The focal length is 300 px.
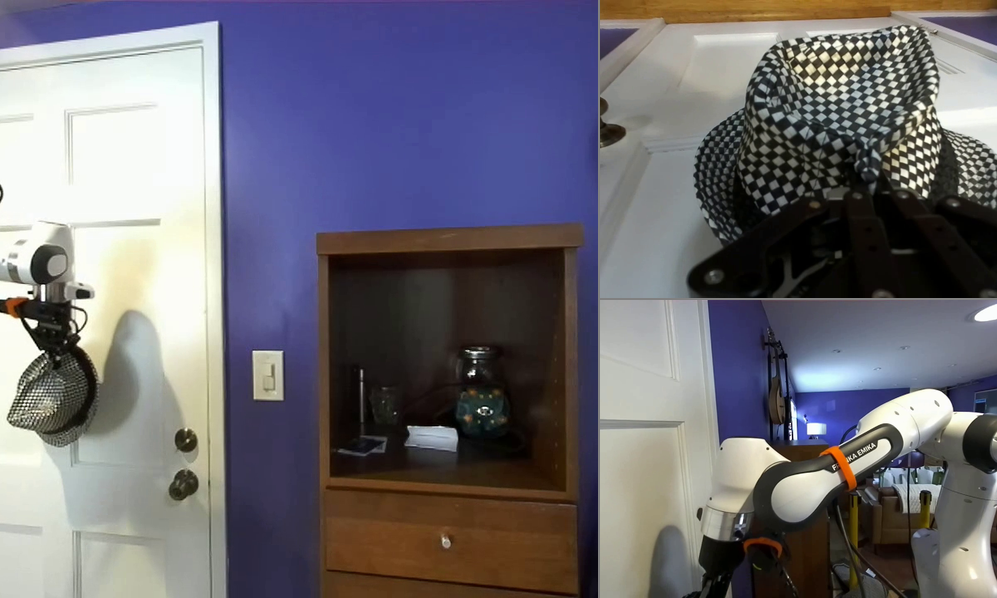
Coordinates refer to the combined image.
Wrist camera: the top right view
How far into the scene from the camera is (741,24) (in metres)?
1.214

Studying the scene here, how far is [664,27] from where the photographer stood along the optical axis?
3.800 feet

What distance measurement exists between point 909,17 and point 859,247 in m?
1.311

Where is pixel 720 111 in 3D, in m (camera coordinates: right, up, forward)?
(-0.142, 0.069, 0.556)

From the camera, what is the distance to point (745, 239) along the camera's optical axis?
0.330 feet

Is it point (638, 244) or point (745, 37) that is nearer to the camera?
point (638, 244)

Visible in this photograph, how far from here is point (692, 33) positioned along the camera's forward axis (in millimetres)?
1077

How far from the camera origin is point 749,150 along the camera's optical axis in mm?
186

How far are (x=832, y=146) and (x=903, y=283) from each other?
82 millimetres

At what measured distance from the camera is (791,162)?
169 mm

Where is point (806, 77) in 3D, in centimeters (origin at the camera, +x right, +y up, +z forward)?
(0.6, 5.4, 22.9)

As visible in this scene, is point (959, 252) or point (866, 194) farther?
point (866, 194)

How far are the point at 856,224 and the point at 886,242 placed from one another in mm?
12

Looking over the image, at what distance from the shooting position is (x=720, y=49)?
3.185ft

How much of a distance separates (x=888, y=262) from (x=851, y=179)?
2.84 inches

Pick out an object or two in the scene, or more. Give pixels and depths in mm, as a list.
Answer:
- hat (830, 103): 221 mm

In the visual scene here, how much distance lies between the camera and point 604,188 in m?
0.363

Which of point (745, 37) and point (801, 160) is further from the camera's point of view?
point (745, 37)
